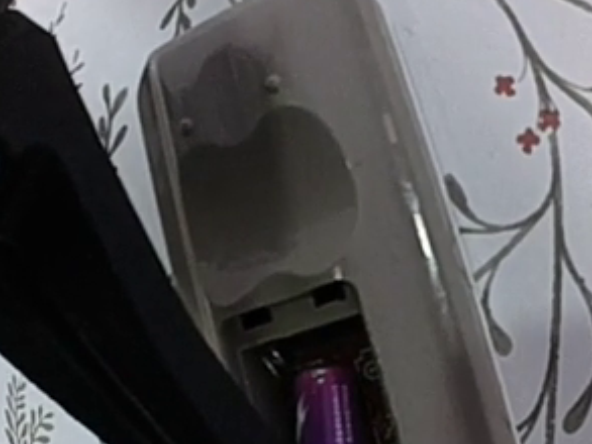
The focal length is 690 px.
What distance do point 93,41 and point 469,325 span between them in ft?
0.382

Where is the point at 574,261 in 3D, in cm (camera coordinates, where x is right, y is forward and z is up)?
(4.4, 10.3, -0.6)

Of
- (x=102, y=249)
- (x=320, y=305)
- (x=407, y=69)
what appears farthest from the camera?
(x=407, y=69)

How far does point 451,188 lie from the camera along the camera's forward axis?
4.51 inches

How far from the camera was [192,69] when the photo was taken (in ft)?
0.369

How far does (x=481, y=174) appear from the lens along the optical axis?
0.112 meters

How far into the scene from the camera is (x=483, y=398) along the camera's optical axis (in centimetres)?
8.8

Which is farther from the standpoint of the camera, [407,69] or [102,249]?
[407,69]

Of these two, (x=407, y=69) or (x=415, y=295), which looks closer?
(x=415, y=295)

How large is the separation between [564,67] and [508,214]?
27 millimetres

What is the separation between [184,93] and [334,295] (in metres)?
0.042

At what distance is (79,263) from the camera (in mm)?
79

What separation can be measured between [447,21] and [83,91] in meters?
0.089

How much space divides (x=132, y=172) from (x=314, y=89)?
6.1 cm

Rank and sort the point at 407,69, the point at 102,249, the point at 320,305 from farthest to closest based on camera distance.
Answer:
the point at 407,69, the point at 320,305, the point at 102,249

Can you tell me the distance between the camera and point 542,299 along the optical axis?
0.105 metres

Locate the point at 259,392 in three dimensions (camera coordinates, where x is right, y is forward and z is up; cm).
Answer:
(-0.6, 10.3, -2.6)

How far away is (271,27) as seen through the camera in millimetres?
107

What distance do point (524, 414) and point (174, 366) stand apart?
2.31 inches

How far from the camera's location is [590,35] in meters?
0.106

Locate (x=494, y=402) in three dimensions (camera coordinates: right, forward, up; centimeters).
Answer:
(2.7, 9.0, -2.5)

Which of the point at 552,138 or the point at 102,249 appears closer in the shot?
the point at 102,249

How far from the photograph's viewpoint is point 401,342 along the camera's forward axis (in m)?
0.093
